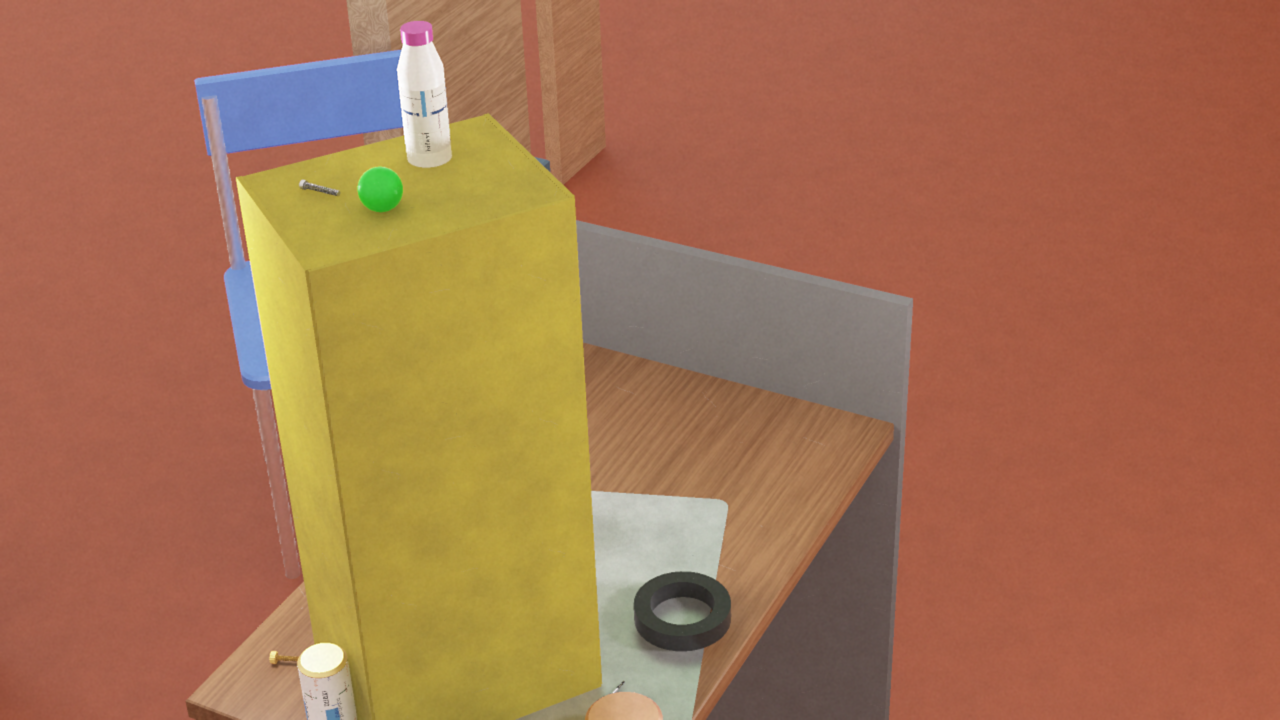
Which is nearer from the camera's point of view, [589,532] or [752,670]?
[589,532]

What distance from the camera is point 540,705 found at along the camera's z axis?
2.146 metres

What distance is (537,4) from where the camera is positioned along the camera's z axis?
15.034ft

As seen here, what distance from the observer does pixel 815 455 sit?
253.0 cm

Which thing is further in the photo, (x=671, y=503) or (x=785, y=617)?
(x=785, y=617)

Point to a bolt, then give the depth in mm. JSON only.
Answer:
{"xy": [318, 188], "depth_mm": 1845}

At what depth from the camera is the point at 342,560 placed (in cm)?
194.4

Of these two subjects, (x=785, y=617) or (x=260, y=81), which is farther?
(x=260, y=81)

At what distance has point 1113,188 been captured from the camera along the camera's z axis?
4746 mm

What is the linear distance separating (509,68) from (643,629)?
7.174 ft

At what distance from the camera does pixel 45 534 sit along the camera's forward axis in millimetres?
3733

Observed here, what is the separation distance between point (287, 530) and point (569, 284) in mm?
1805

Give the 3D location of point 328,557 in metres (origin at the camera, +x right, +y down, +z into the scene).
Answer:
(-0.327, 0.207, 2.004)

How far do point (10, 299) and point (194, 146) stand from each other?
0.805 meters

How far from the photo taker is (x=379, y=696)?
6.640 ft

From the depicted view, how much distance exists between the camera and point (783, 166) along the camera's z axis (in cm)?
489.4

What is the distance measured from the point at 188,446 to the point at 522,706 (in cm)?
200.8

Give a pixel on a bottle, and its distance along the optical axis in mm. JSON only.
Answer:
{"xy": [423, 97], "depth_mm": 1844}

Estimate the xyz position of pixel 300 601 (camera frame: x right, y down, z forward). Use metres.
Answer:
(-0.412, 0.293, 2.317)
